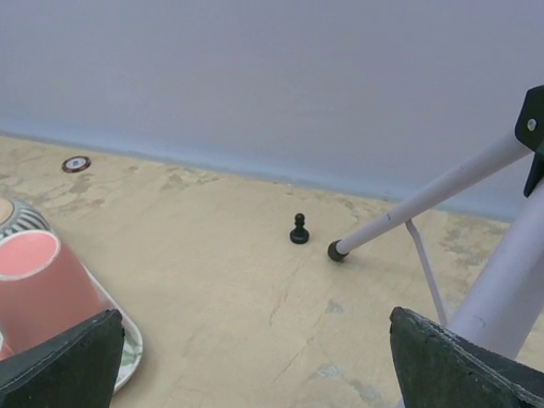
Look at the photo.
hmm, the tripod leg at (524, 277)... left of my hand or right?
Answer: right
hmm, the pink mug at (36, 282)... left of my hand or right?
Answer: left
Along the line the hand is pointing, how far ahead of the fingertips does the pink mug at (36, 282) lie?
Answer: 13.6 cm
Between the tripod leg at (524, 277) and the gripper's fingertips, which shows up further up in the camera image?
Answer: the tripod leg at (524, 277)
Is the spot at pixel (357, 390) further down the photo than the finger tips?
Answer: yes
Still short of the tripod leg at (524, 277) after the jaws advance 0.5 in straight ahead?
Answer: yes
